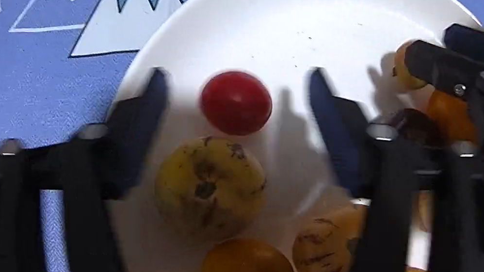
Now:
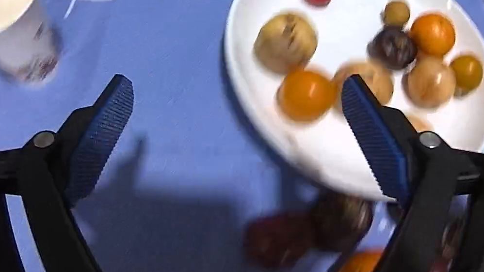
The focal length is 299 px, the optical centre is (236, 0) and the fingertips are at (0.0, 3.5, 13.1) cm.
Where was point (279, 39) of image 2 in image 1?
[188, 212]
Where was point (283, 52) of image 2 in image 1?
[198, 231]
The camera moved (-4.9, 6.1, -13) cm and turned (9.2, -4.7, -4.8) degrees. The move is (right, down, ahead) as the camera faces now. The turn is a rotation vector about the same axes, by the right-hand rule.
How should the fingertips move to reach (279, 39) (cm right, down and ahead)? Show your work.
Same point in image 1: (188, 212)
Lens distortion: too large to triangulate
Depth: about 21.0 cm
Right of the camera = (x - centre x) * depth / focal length = (279 - 236) * 21.0 / 299 = 3.0 cm
Down from the camera = (y - centre y) * depth / focal length = (39 - 0) * 21.0 / 299 = 2.7 cm
From the fingertips = (right, down, depth) - fingertips = (3.0, 2.7, 21.0) - (0.0, 3.5, 13.1) = (3.0, -0.8, 7.9) cm
Between the fingers? no
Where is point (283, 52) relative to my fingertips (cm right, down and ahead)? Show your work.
Same point in image 1: (198, 231)
Lens distortion: too large to triangulate
Depth: about 20.5 cm
Right of the camera = (x - centre x) * depth / focal length = (283 - 236) * 20.5 / 299 = 3.2 cm
Down from the camera = (y - centre y) * depth / focal length = (52 - 0) * 20.5 / 299 = 3.6 cm
From the fingertips = (right, down, depth) - fingertips = (3.2, 3.6, 20.5) - (0.0, 3.5, 13.1) = (3.2, 0.1, 7.4) cm
Between the fingers? no
